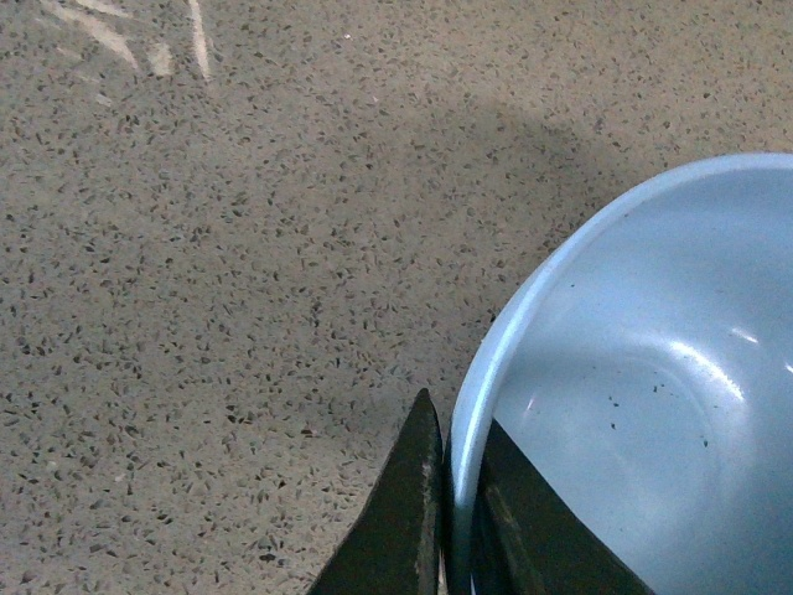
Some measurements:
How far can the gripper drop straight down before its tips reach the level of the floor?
5.7 cm.
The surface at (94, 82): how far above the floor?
0.0 cm.
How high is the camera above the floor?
15.8 cm.
